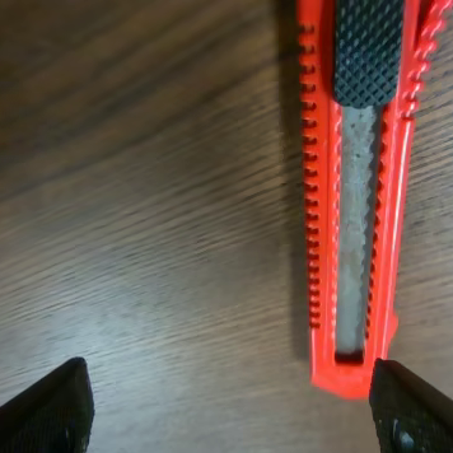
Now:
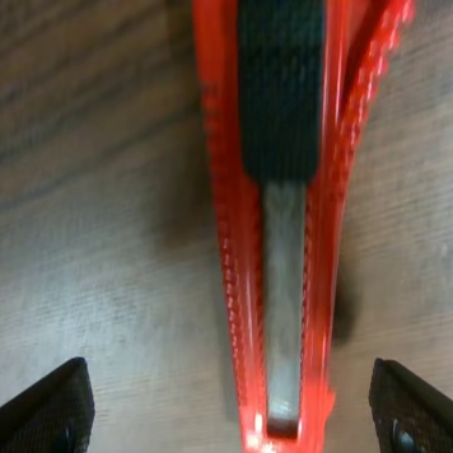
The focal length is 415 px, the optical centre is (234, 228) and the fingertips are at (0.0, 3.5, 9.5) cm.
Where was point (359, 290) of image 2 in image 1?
[421, 213]
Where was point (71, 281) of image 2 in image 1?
[159, 223]
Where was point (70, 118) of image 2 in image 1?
[177, 69]
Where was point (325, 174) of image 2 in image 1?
[399, 97]
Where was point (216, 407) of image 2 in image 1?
[285, 345]
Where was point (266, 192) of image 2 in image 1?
[348, 119]
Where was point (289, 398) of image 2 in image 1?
[356, 322]
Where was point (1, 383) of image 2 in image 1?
[82, 332]
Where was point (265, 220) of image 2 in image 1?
[345, 144]
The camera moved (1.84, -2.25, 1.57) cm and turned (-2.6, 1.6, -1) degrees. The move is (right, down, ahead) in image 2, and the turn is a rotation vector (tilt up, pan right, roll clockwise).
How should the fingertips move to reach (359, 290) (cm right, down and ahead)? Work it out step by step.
Same point in image 1: (421, 213)
Lens distortion: small
Without the rotation = (421, 213) rotated by (2.6, -1.6, 1) degrees = (408, 198)
Shift in y = 198 - 290 = -92 px
Pixels from centre = 198 - 228 = -30 px
Depth = (focal length * move down - pixels from centre * move ahead) / shift = (415 * (-2.25) - (-30) * 1.57) / (-92) = (-933.75 - (-47.1)) / (-92) = -886.65 / (-92) = 9.6 cm
Right of the camera = (x - centre x) * depth / focal length = (359 - 234) * 9.6 / 415 = 2.9 cm
Down from the camera = (y - centre y) * depth / focal length = (290 - 228) * 9.6 / 415 = 1.4 cm
Offset = (right, down, depth) - fingertips = (2.9, 1.4, 9.6) - (0.0, 3.5, 9.5) = (2.9, -2.1, 0.1) cm
Would the fingertips close on that exact spot? maybe
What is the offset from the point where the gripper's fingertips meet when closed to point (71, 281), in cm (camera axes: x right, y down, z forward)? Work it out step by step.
Same point in image 1: (159, 223)
Lens distortion: small
Without the rotation = (159, 223) rotated by (2.6, -1.6, 1) degrees = (147, 203)
Shift in y = 203 - 281 = -78 px
Pixels from centre = 203 - 228 = -25 px
Depth = (focal length * move down - pixels from centre * move ahead) / shift = (415 * (-2.25) - (-25) * 1.57) / (-78) = (-933.75 - (-39.25)) / (-78) = -894.5 / (-78) = 11.5 cm
Right of the camera = (x - centre x) * depth / focal length = (71 - 234) * 11.5 / 415 = -4.5 cm
Down from the camera = (y - centre y) * depth / focal length = (281 - 228) * 11.5 / 415 = 1.5 cm
Offset = (right, down, depth) - fingertips = (-4.5, 1.5, 11.5) - (0.0, 3.5, 9.5) = (-4.5, -2.0, 2.0) cm
Would the fingertips close on that exact spot? no
